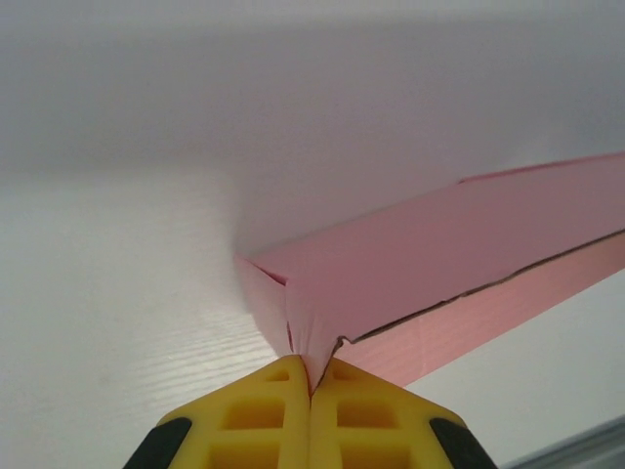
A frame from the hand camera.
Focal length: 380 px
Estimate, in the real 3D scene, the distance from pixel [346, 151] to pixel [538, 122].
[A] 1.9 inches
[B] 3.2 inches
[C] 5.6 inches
C
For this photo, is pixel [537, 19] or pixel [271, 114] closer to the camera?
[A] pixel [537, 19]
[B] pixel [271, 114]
B
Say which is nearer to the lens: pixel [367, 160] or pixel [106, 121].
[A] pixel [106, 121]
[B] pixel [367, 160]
A
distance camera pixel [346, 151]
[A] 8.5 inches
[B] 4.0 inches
A
